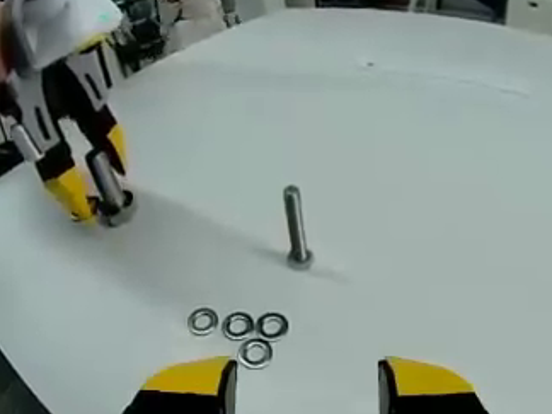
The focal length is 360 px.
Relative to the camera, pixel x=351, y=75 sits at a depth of 20 inches.
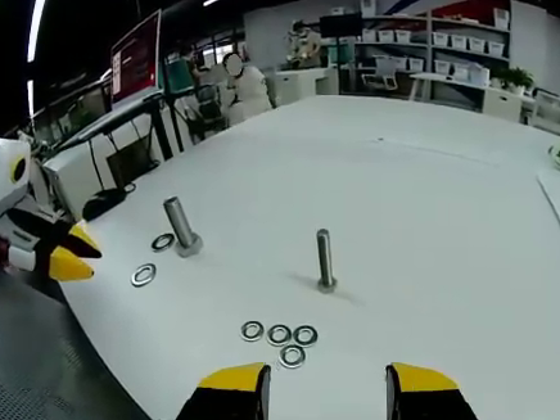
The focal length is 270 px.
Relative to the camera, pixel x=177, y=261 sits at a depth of 12 inches.
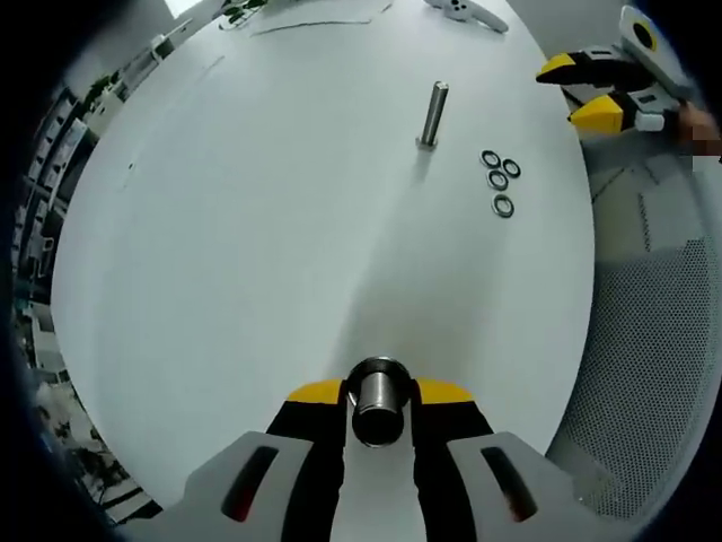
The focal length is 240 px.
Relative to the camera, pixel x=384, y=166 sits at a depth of 6 inches.
